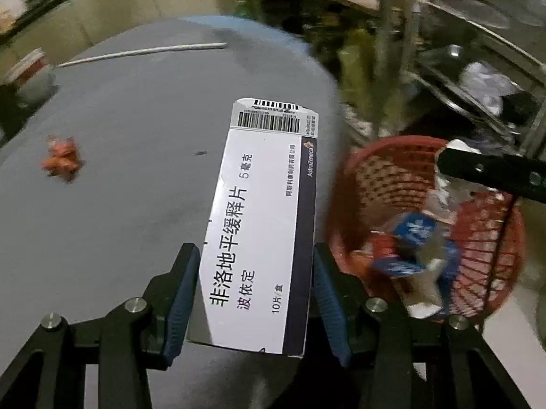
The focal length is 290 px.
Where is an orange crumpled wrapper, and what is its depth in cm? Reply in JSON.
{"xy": [62, 159], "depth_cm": 32.5}
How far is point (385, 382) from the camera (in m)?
0.05
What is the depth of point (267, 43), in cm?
40.7
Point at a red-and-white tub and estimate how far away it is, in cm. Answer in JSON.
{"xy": [29, 72], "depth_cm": 45.6}
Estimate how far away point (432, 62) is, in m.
0.55
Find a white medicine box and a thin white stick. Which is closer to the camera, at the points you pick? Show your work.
White medicine box: at (263, 229), depth ≈ 11.8 cm
Thin white stick: at (144, 51), depth ≈ 52.7 cm
Depths: 11.8 < 52.7
Closer to the camera: white medicine box
